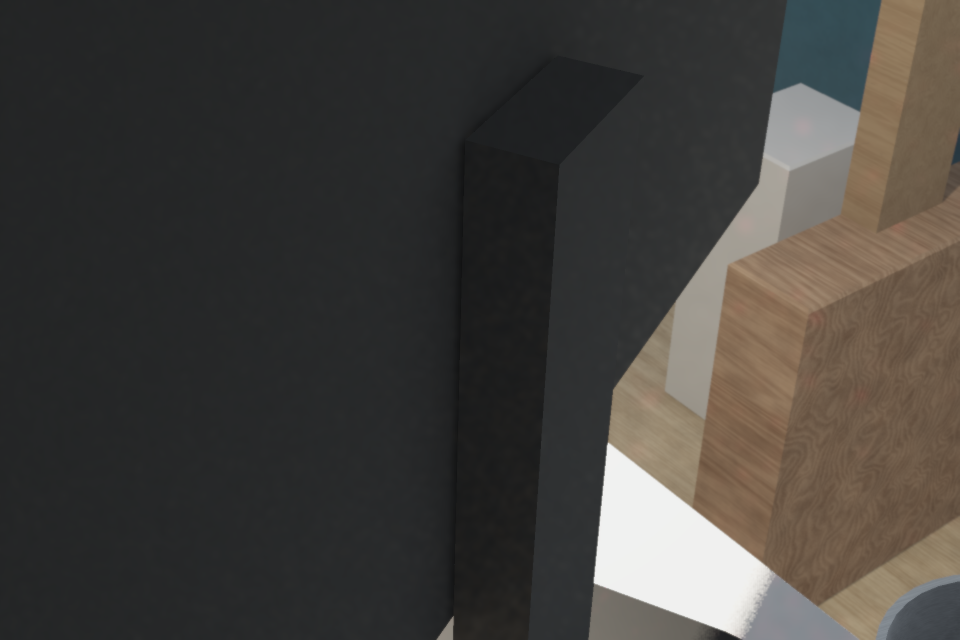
> What's the camera's distance to the spot at (755, 346)?
About 1655 mm.
> If I'm looking through this camera, how far away is the spot at (230, 433)?
About 300 mm.
> Check if the spot at (671, 275) is closer to camera than the spot at (81, 195).
No.
> Could you estimate how far the spot at (446, 634) is from the camera?
About 592 mm.
> From the camera's point of view, which is nearer: the spot at (444, 634) or the spot at (119, 332)?
The spot at (119, 332).
> Could you work out the distance between the spot at (230, 433) and the spot at (81, 195)?
About 79 mm.
> Length of the straight line joining the spot at (119, 332) and the spot at (671, 275)?
About 360 mm.
